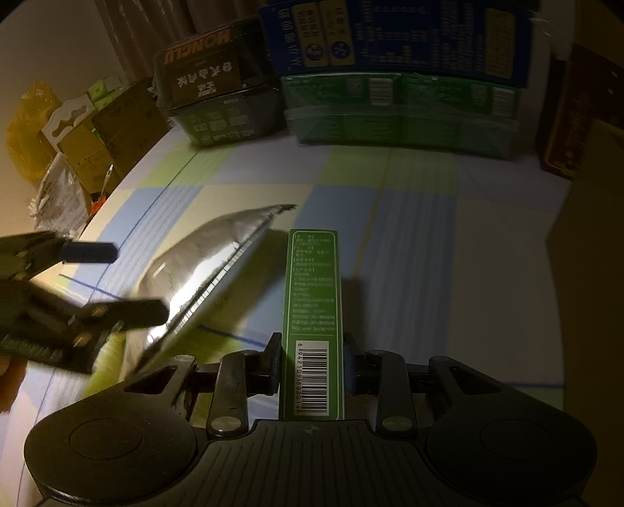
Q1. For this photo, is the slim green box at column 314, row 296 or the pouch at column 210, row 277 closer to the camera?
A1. slim green box

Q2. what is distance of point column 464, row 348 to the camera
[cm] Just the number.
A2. 17.4

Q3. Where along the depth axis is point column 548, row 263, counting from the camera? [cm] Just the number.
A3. 18.9

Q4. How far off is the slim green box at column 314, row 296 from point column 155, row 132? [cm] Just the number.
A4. 128.9

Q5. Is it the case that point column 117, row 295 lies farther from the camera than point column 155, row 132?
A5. No

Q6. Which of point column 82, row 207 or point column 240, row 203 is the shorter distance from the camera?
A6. point column 240, row 203

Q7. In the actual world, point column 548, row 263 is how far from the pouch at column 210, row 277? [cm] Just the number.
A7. 26.9

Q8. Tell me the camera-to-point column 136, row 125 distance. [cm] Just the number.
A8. 91.3

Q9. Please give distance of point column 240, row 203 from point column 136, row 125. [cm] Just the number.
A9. 100.6

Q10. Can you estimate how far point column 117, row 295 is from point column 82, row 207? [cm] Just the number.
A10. 86.8

